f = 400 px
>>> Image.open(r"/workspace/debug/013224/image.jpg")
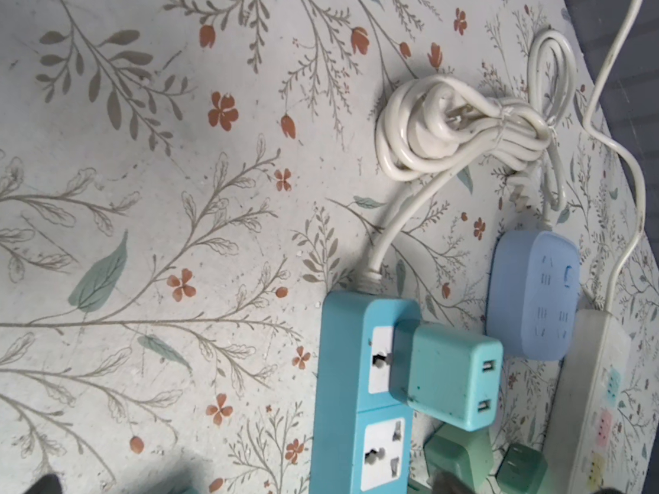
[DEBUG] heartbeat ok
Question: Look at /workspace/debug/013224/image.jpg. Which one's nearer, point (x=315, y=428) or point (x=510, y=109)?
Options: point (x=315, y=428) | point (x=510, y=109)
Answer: point (x=315, y=428)

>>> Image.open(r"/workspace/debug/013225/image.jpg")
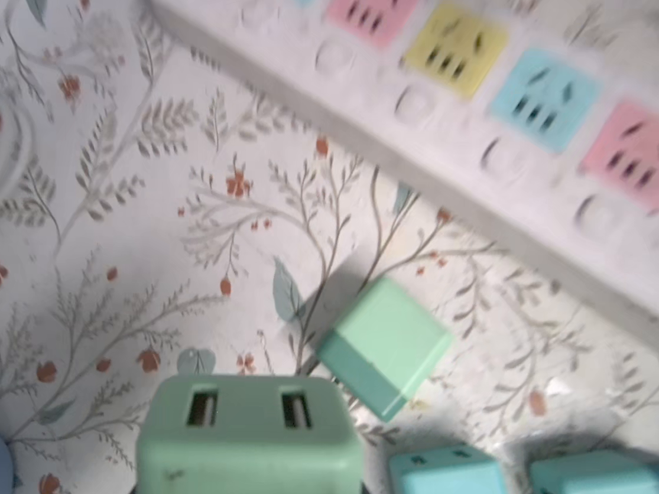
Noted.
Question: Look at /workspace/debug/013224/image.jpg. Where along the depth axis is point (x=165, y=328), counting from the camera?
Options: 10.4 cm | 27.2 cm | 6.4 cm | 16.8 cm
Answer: 16.8 cm

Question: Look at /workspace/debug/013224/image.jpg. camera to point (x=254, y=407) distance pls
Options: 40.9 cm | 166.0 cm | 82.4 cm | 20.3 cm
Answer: 20.3 cm

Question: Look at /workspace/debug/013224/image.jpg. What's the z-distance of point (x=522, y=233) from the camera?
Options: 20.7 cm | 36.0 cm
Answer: 36.0 cm

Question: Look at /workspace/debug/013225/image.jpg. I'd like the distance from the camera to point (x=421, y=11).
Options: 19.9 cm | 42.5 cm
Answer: 19.9 cm

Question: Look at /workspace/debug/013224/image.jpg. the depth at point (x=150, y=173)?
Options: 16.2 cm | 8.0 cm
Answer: 16.2 cm

